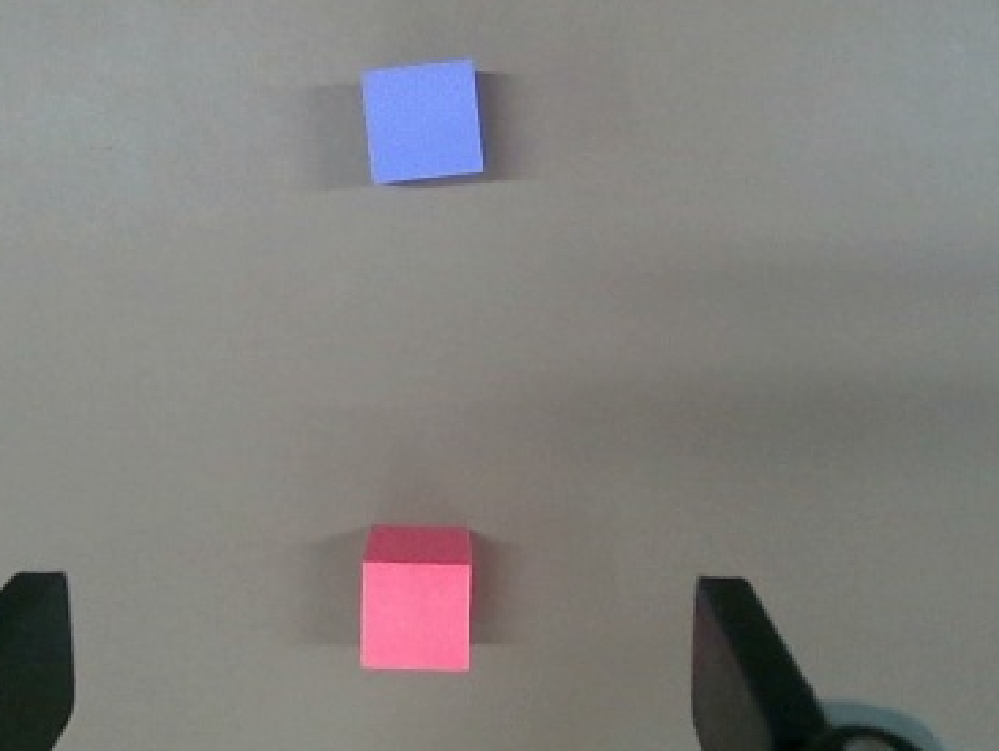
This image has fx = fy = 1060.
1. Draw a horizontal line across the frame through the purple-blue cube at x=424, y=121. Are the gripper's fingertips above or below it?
Below
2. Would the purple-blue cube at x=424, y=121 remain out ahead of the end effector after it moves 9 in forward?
Yes
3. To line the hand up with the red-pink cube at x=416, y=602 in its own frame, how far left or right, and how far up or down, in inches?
Left 0.3 in, down 6.9 in
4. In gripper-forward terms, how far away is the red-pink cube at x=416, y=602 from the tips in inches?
16.0 in
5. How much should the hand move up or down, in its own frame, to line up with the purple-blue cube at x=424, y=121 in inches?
Up 3.5 in
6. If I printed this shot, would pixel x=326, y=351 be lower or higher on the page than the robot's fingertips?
Higher
